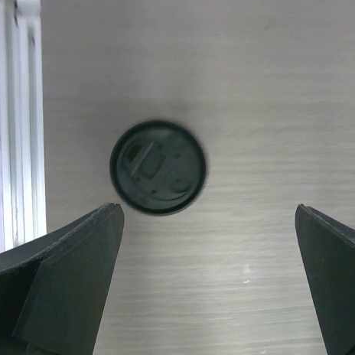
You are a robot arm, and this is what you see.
Where does the metal rail @ (16, 118) sit, left or right, with respect to the gripper?
left
